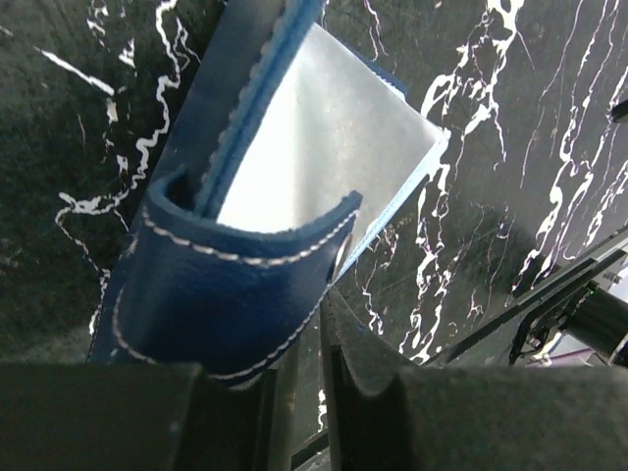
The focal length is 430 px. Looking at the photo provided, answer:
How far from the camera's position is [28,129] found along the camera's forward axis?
104 mm

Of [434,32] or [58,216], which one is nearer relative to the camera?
[58,216]

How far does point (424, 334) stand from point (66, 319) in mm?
229

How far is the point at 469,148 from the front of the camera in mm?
218

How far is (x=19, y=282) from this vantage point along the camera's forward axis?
0.120 m

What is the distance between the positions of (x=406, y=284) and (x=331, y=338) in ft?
0.536

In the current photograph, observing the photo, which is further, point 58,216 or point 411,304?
point 411,304

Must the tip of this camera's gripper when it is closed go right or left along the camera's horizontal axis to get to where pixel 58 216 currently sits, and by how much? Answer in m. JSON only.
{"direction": "left", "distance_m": 0.070}

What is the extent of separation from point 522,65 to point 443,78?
0.059 metres

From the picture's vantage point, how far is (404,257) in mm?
232

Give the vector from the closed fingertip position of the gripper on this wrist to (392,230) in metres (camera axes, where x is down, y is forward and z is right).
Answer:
(-0.022, 0.064, 0.041)

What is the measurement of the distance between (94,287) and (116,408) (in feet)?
0.385

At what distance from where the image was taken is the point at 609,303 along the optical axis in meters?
0.444

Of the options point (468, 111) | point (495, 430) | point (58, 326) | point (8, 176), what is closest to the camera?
point (495, 430)

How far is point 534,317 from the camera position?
0.418m

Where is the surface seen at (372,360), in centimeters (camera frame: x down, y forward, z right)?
(2.3, 7.8, 1.1)

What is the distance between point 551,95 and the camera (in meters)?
0.241

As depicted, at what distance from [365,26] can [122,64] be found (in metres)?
0.082

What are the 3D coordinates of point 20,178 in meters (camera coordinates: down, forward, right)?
(-0.015, 0.108, -0.076)

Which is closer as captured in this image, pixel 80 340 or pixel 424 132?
pixel 424 132

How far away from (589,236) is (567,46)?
24.9 cm

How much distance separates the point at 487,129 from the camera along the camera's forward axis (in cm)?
21.8

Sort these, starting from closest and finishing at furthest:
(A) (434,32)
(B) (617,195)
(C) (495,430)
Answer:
(C) (495,430) < (A) (434,32) < (B) (617,195)

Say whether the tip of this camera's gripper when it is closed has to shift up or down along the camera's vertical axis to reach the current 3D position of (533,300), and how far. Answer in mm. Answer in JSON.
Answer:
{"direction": "down", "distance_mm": 44}

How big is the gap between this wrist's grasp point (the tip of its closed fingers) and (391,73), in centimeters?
8.8

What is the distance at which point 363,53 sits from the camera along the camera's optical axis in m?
0.151

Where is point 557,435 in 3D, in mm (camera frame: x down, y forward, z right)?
(14, 30, 18)
